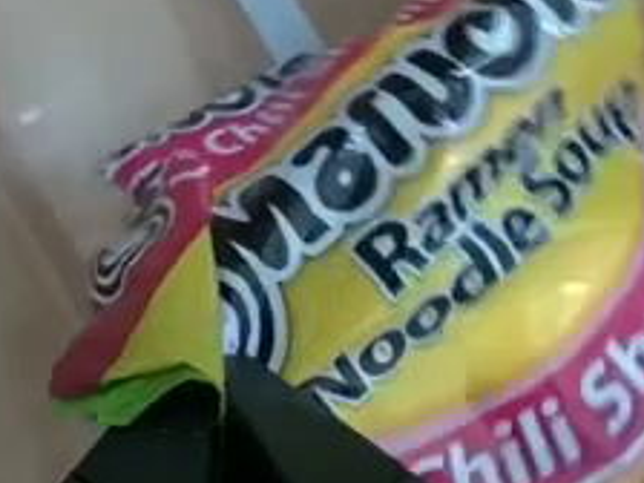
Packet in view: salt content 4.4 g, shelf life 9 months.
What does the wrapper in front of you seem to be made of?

It seems to be made of thin, shiny plastic film.

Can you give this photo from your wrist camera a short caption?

Bright food packet up close

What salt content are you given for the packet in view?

4.4 g

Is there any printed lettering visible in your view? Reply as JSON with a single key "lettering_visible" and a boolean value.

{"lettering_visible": true}

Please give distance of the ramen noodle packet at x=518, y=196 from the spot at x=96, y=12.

I get 9 centimetres.

